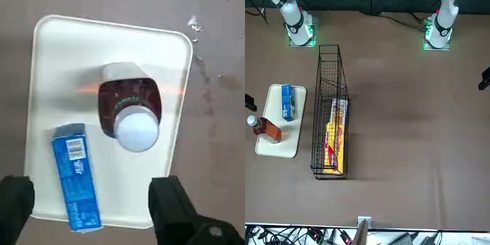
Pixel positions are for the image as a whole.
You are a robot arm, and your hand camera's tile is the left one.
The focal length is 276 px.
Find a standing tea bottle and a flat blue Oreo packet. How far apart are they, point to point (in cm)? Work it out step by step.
Standing tea bottle: at (129, 108), depth ≈ 24.8 cm
Flat blue Oreo packet: at (76, 175), depth ≈ 44.9 cm
Offset across the image ≈ 13.8 cm
Depth offset = 44.9 − 24.8 = 20.1 cm
Total distance = √(offset across the image² + depth offset²) = √(13.8² + 20.1²) = 24.4 cm
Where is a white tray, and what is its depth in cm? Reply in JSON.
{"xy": [167, 47], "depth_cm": 46.6}
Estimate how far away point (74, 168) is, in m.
0.445
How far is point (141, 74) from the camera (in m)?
0.335
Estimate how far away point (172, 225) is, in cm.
10.1
